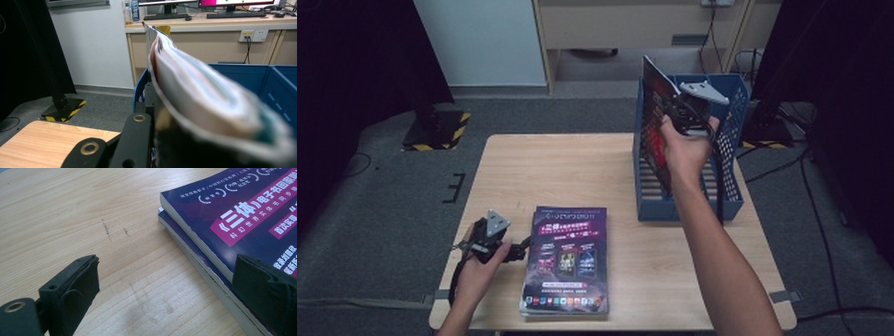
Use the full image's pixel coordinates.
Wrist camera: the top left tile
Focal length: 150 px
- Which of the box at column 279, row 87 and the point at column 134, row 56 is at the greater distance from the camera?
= point at column 134, row 56
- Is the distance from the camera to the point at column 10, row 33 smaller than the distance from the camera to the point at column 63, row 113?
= Yes
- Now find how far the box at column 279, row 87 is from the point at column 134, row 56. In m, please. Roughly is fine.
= 1.4
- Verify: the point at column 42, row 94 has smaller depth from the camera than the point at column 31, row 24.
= No
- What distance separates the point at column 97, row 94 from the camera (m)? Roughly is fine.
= 1.8
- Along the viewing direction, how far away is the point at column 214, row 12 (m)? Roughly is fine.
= 1.5
